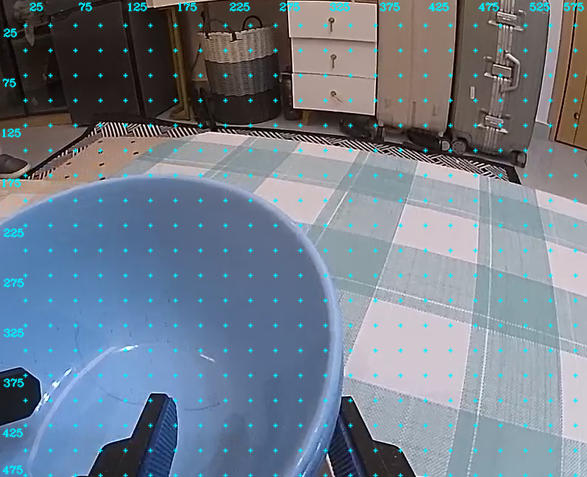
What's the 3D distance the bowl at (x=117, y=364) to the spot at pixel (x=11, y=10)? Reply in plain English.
About 3.30m.
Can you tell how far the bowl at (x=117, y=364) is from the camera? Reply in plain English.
0.19m or so.
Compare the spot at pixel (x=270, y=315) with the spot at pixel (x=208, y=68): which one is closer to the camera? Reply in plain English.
The closer one is the spot at pixel (x=270, y=315).
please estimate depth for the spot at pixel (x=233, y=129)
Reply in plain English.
I'd estimate 2.17m.
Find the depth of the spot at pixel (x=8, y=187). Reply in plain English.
0.79m or so.
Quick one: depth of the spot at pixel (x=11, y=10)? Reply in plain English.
Looks like 2.27m.
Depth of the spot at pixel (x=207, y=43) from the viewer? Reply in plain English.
About 2.01m.
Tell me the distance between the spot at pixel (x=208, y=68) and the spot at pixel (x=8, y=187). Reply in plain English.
Around 1.56m.
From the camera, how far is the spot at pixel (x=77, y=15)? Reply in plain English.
Approximately 2.01m.
